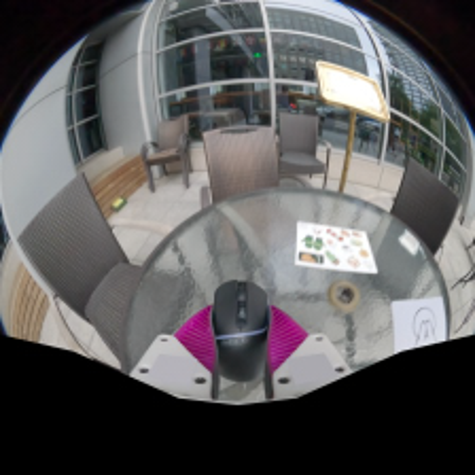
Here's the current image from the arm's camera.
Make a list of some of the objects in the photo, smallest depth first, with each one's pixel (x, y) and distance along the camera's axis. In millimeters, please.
1. tape roll: [344, 295]; 319 mm
2. white paper with drawing: [319, 244]; 433 mm
3. brown wicker chair: [240, 160]; 1159 mm
4. brown wicker chair: [300, 138]; 2022 mm
5. green yellow object: [119, 202]; 2178 mm
6. brown wicker chair: [172, 134]; 2347 mm
7. wooden bench: [128, 177]; 2371 mm

